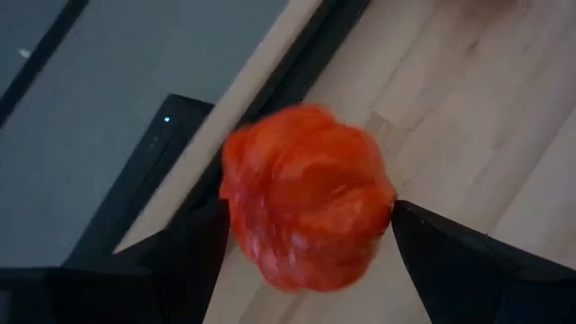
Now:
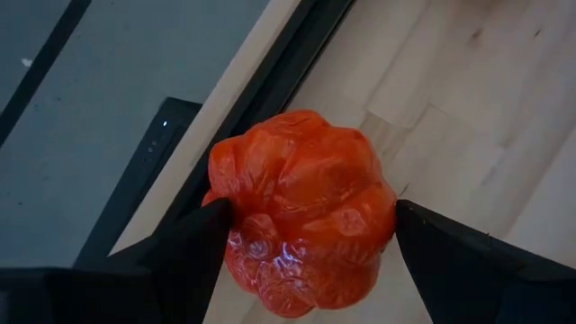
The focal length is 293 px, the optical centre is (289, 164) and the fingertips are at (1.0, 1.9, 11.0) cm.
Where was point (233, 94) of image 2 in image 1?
[249, 92]
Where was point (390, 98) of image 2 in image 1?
[393, 101]
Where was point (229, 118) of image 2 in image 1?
[245, 117]
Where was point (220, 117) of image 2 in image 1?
[236, 116]
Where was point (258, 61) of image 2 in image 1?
[278, 59]
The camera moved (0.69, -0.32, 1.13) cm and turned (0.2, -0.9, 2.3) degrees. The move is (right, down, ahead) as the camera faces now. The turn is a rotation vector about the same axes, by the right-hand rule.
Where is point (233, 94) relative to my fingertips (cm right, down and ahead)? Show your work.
Match in image 1: (249, 92)
Lens distortion: small
Corrected for the turn = (249, 92) rotated by (-0.2, 0.9, -2.3) degrees = (251, 95)
Disparity in x = 251 - 233 = 18 px
Pixels from centre = 251 - 289 = -38 px
Depth = (focal length * move right - pixels from centre * move ahead) / disparity = (293 * 0.69 - (-38) * 1.13) / 18 = (202.17 - (-42.94)) / 18 = 245.11 / 18 = 13.6 cm
Right of the camera = (x - centre x) * depth / focal length = (233 - 289) * 13.6 / 293 = -2.6 cm
Down from the camera = (y - centre y) * depth / focal length = (94 - 164) * 13.6 / 293 = -3.2 cm
Offset = (right, down, depth) - fingertips = (-2.6, -3.2, 13.6) - (1.0, 1.9, 11.0) = (-3.6, -5.1, 2.6) cm
Between the fingers? no
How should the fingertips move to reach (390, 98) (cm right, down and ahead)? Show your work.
Match in image 1: (393, 101)
Lens distortion: small
Corrected for the turn = (393, 101) rotated by (-0.2, 0.9, -2.3) degrees = (396, 97)
Disparity in x = 396 - 390 = 6 px, too small to triangulate
Estimated depth ~ 13.7 cm
Right of the camera = (x - centre x) * depth / focal length = (390 - 289) * 13.7 / 293 = 4.7 cm
Down from the camera = (y - centre y) * depth / focal length = (98 - 164) * 13.7 / 293 = -3.1 cm
Offset = (right, down, depth) - fingertips = (4.7, -3.1, 13.7) - (1.0, 1.9, 11.0) = (3.7, -5.0, 2.7) cm
Between the fingers? no
